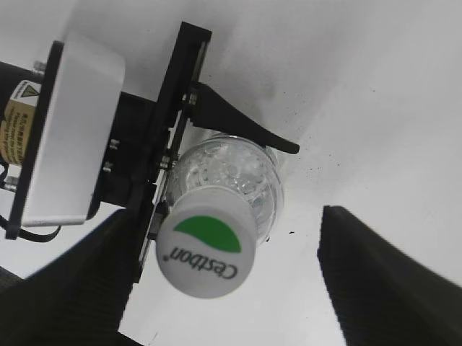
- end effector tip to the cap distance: 0.015 m
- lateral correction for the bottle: 0.001 m to the left
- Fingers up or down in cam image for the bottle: up
